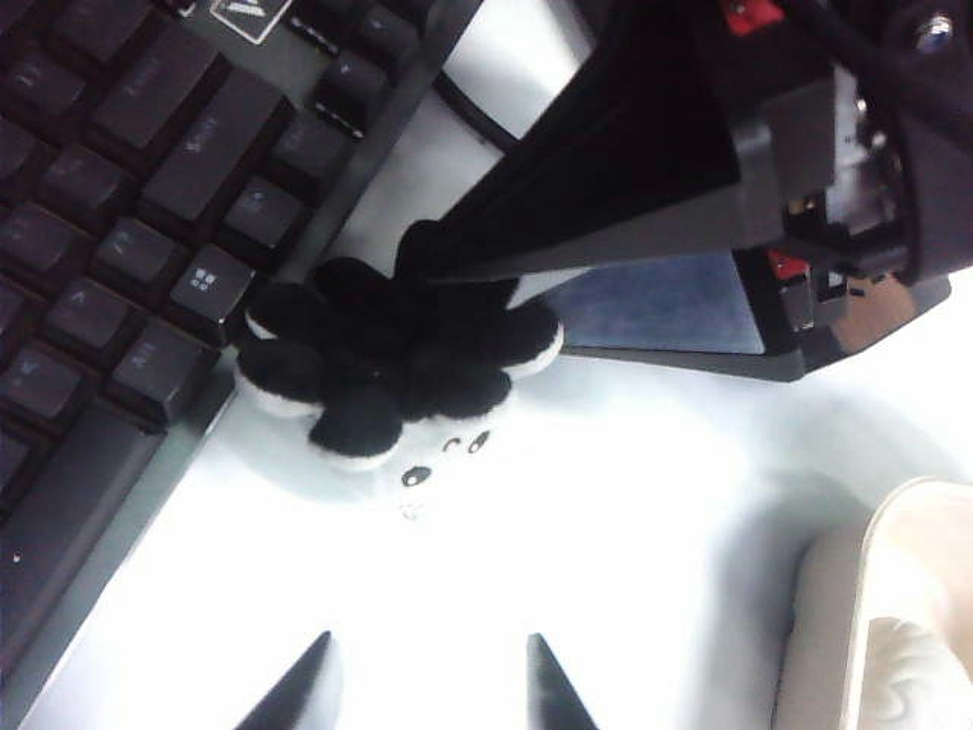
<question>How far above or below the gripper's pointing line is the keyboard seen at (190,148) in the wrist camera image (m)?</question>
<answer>0.043 m up in the tool frame.</answer>
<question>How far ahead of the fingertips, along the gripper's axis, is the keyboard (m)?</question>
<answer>Roughly 0.115 m.</answer>
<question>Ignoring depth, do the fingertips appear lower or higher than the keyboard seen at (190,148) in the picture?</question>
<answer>The fingertips are lower in the picture.</answer>
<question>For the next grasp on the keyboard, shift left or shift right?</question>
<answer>My answer: left.</answer>
